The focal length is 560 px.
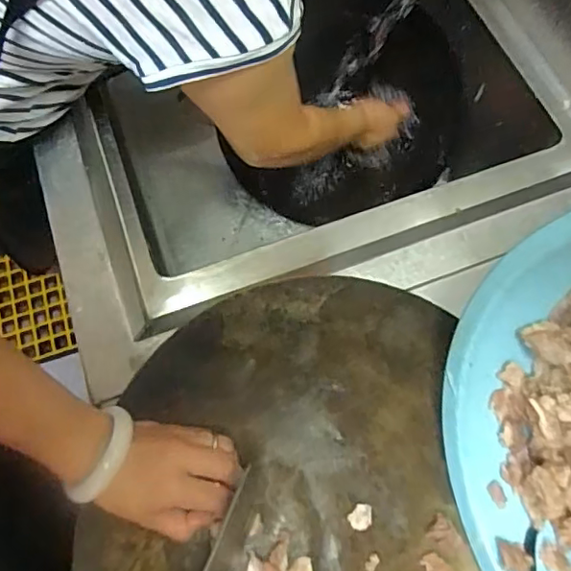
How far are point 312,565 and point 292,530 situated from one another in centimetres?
2.7

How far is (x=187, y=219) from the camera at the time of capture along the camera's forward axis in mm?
897

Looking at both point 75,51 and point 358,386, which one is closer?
point 75,51

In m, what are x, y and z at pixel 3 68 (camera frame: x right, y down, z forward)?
(-0.246, -0.189, 0.441)

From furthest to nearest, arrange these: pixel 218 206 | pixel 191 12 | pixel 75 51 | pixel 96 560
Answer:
1. pixel 218 206
2. pixel 96 560
3. pixel 75 51
4. pixel 191 12

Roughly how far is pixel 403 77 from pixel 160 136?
0.455 metres

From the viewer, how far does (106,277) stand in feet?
1.869

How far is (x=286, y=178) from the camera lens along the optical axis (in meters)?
0.920

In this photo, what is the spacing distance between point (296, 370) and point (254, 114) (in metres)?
0.233

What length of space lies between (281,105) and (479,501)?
0.366 metres

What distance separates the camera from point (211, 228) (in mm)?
894

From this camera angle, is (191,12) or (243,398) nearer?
(191,12)

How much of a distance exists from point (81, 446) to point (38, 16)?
12.70 inches

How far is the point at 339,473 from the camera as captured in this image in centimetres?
50.3

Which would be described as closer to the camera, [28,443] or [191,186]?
[28,443]

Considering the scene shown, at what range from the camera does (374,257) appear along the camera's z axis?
59.4 centimetres

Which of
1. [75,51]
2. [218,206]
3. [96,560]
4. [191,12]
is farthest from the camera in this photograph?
[218,206]

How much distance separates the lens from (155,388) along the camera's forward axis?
0.505 meters

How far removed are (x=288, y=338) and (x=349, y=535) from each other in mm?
159

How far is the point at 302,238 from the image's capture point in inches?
23.68

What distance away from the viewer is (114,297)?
56.5cm

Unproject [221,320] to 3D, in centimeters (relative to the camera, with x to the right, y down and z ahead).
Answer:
(-6.2, 2.6, 52.3)

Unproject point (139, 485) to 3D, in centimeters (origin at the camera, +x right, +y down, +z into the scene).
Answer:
(-11.1, 14.1, 43.7)
